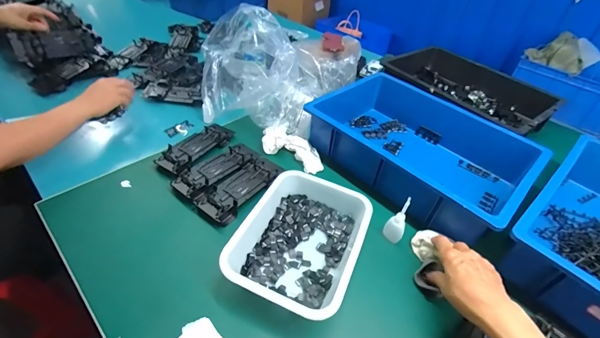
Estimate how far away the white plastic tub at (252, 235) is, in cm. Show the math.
Edge pixels: (332, 182), (273, 303)
Actual size: about 23.1 cm
Apparent size = sqrt((332 - 273)^2 + (303 - 182)^2) = 135 px
Focal length: about 300 px
Distance = focal length * actual size / apparent size = 300 * 23.1 / 135 = 51.3 cm
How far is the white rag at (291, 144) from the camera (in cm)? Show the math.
Edge pixels: (261, 138), (324, 168)
Actual size: about 16.5 cm
Apparent size = sqrt((324 - 261)^2 + (168 - 138)^2) = 70 px
Distance = focal length * actual size / apparent size = 300 * 16.5 / 70 = 70.7 cm
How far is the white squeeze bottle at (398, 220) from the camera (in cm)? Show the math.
Edge pixels: (409, 196), (390, 242)
Actual size: about 8.8 cm
Apparent size = sqrt((409 - 390)^2 + (242 - 196)^2) = 50 px
Distance = focal length * actual size / apparent size = 300 * 8.8 / 50 = 52.8 cm
